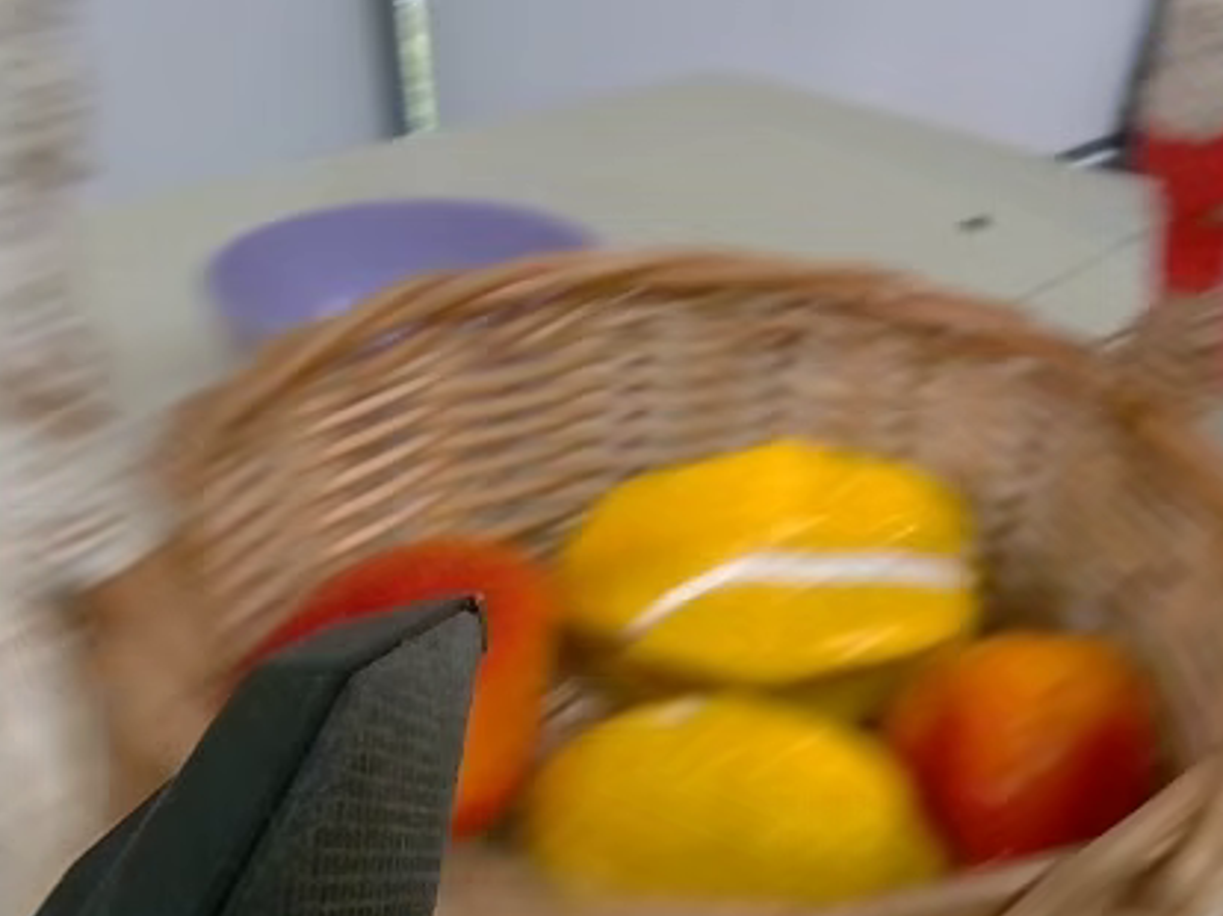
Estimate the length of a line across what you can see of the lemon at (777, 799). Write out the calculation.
Physical size ≈ 7.1 cm
Edges: (532, 786), (918, 807)
Size in pixels = √((918 - 532)² + (807 - 786)²) = 387 px
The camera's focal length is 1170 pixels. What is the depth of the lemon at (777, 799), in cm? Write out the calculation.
Distance from the camera = focal length · physical size / size in pixels = 1170 · 7.1 / 387 = 21.5 cm
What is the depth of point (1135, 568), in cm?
23.4
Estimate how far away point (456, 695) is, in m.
0.10
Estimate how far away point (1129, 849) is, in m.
0.14
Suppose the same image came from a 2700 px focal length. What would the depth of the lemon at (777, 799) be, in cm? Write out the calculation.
Distance from the camera = focal length · physical size / size in pixels = 2700 · 7.1 / 387 = 49.5 cm
